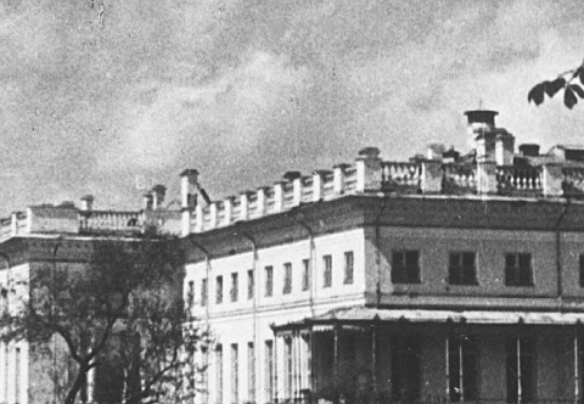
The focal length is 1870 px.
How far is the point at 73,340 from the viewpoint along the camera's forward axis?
63.5 metres

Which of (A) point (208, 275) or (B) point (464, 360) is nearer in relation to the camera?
(B) point (464, 360)

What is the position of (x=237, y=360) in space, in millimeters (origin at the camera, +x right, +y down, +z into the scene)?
(-1873, 5487, 64494)

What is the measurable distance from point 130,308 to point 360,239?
1031 centimetres

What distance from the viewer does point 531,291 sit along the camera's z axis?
56.8 metres

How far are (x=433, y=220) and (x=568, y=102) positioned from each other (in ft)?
158

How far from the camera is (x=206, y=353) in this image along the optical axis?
64.6m

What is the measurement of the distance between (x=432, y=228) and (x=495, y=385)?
5085mm

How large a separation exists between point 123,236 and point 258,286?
1053cm

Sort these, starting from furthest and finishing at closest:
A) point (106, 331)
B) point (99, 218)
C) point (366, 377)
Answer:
point (99, 218) > point (106, 331) > point (366, 377)

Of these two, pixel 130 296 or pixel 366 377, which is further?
pixel 130 296

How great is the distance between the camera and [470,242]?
56533 millimetres

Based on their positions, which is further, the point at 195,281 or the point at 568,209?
the point at 195,281

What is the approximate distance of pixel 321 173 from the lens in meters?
58.1

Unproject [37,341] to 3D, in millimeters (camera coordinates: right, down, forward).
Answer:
(-8379, 4580, 61465)

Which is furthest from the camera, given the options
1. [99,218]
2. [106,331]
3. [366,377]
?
[99,218]

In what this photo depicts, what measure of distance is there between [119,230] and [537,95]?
6588 centimetres

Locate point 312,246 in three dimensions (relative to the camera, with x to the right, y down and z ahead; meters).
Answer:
(0.63, 1.40, 59.12)

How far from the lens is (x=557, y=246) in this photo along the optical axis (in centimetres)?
5713

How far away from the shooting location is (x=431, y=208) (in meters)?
56.0

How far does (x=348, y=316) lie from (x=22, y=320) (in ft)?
40.6

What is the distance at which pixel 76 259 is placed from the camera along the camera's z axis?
7164 cm

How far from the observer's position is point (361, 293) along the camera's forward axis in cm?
5587
